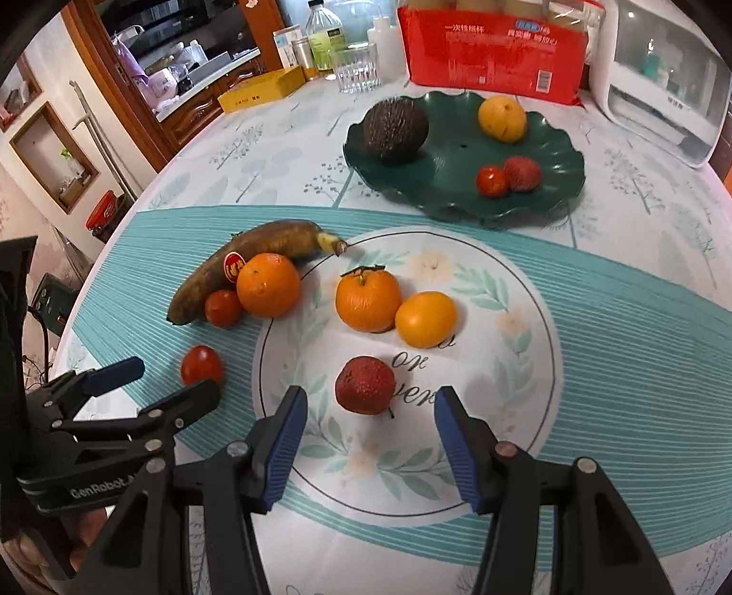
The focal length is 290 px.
Need depth of the spot at 418,406 from the camera.
The camera sees the spot at 418,406 at a depth of 15.7 centimeters.
Need depth of the spot at 604,328 from the camera.
The camera sees the spot at 604,328 at a depth of 15.2 centimeters.
Need depth of the spot at 241,89 from the camera.
The camera sees the spot at 241,89 at a depth of 47.2 centimeters.
Need depth of the spot at 276,436 from the camera.
The camera sees the spot at 276,436 at a depth of 8.4 centimeters.
Need depth of the spot at 288,423 from the camera.
The camera sees the spot at 288,423 at a depth of 9.4 centimeters.
Need depth of the spot at 228,266 from the camera.
The camera sees the spot at 228,266 at a depth of 20.4 centimeters.
How far from the spot at 276,436 is the spot at 228,266?
As the crow flies, the spot at 228,266 to the spot at 276,436 is 15.8 centimeters.
